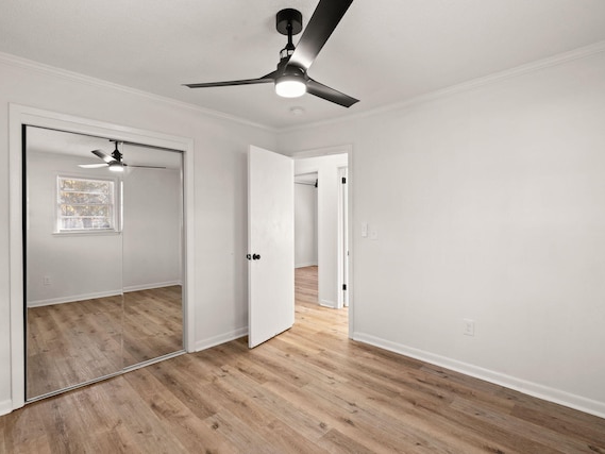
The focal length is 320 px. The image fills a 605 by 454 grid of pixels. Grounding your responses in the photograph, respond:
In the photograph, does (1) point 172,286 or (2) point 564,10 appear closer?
(2) point 564,10

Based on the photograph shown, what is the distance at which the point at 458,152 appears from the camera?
9.21 feet

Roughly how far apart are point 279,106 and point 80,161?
1829 millimetres

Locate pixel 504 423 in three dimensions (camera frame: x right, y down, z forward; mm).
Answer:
(1318, 1282, 2111)

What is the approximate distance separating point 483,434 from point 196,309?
8.46 feet

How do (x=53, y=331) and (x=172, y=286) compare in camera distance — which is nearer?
(x=53, y=331)

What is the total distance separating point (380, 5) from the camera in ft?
5.59

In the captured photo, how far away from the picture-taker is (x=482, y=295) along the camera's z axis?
2701 millimetres

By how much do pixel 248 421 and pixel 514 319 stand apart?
2.14 meters

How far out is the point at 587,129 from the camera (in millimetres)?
2229

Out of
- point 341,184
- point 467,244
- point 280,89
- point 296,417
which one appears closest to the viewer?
point 280,89

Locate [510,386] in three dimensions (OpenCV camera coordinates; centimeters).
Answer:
(163, 125, 253)

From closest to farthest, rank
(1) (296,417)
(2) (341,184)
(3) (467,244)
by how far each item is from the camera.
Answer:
(1) (296,417), (3) (467,244), (2) (341,184)

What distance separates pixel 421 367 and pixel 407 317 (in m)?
0.46

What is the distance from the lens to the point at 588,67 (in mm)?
2219

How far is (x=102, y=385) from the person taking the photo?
8.50 ft

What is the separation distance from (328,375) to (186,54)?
2.70 metres

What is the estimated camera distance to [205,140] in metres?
3.36

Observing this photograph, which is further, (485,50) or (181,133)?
(181,133)

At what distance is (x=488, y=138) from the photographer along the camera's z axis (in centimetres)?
264

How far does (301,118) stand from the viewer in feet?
12.0

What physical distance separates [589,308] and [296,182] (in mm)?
7114

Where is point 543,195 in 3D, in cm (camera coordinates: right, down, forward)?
(179, -24, 239)
